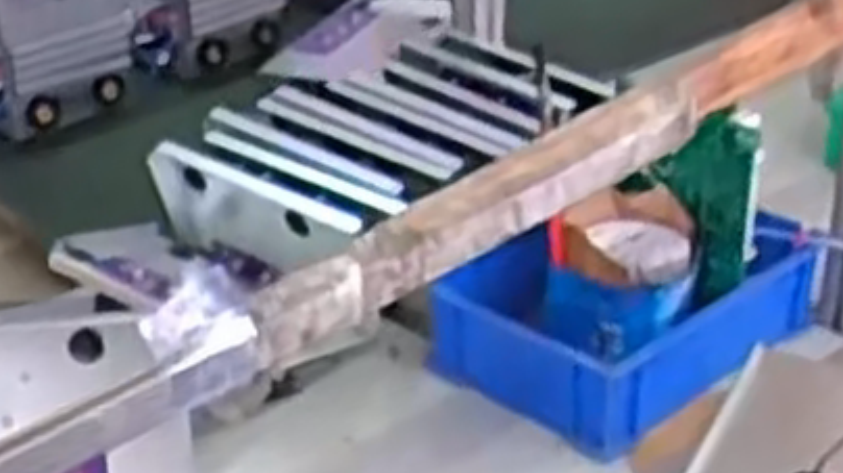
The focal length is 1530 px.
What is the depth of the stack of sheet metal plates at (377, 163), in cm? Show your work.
Edges: (173, 234), (544, 61)
Actual size ≈ 38.6 cm
Size in the image = √((544 − 173)² + (234 − 61)²) = 409 px
Depth = focal length × actual size / size in the image = 1530 × 38.6 / 409 = 144.4 cm
